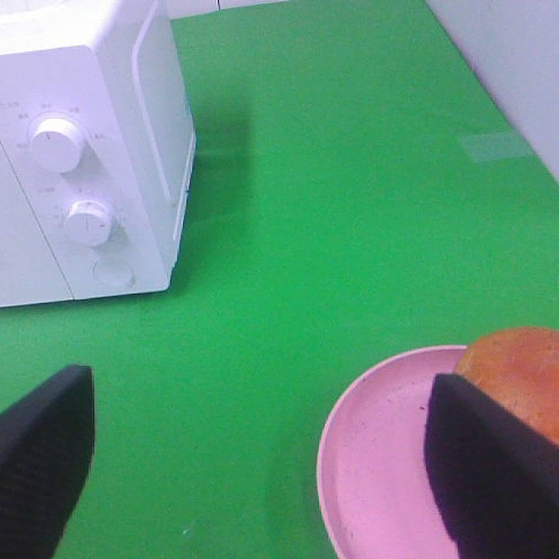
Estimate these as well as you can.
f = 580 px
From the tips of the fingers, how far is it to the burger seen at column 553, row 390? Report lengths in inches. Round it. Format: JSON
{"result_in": 9}
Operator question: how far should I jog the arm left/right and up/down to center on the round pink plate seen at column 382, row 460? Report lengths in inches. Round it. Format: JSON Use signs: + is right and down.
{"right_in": 3, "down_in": 8}
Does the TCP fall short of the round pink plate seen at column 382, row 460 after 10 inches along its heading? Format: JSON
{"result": false}
